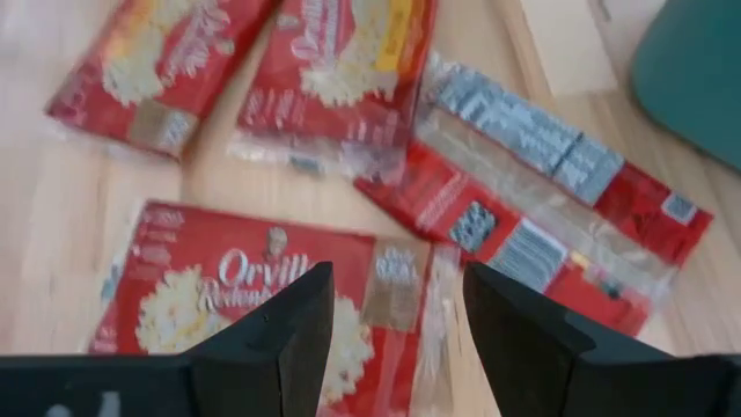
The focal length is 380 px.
**Question:** The red popcorn bag @ <140, 90> left of the gripper?
**Answer:** Yes.

**Question:** how far forward must the claw go to be level with the red popcorn bag @ <140, 90>
[centimetres] Round it. Leave out the unit.
**Answer:** 15

**Question:** Where does the red popcorn bag @ <140, 90> lie vertically with respect to the gripper's line of approach, according to the wrist camera, in centimetres? Round it.
**Answer:** up: 4

